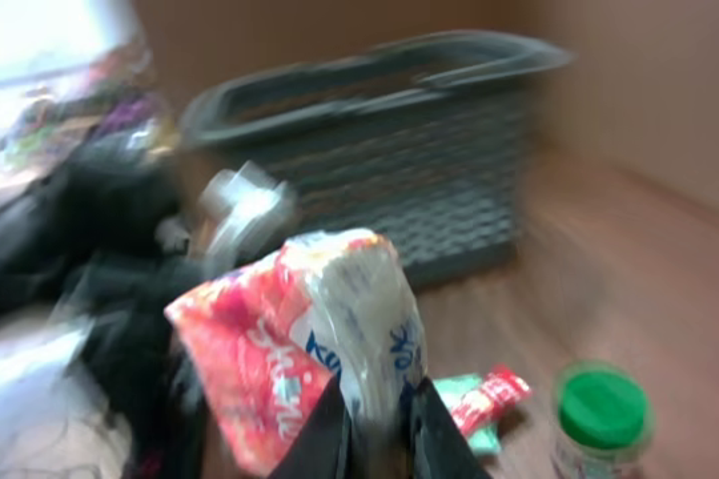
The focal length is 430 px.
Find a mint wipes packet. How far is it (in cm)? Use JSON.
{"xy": [450, 386], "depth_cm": 42.7}
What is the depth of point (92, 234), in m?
0.314
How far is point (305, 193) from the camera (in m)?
0.484
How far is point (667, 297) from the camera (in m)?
0.518
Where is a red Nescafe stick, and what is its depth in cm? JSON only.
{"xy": [486, 401], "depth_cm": 40.1}
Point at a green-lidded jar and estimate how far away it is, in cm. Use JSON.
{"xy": [605, 417], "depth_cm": 31.7}
